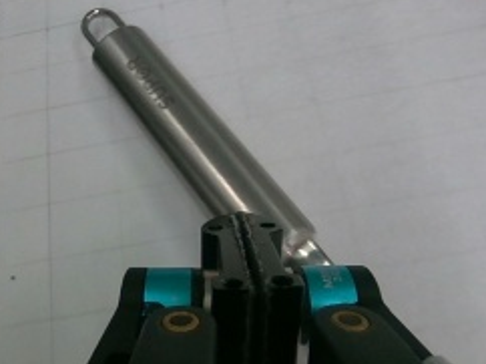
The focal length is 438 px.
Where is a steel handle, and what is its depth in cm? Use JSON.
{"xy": [199, 123], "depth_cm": 14.2}
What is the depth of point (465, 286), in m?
0.124
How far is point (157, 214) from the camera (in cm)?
14.2
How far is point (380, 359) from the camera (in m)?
0.061
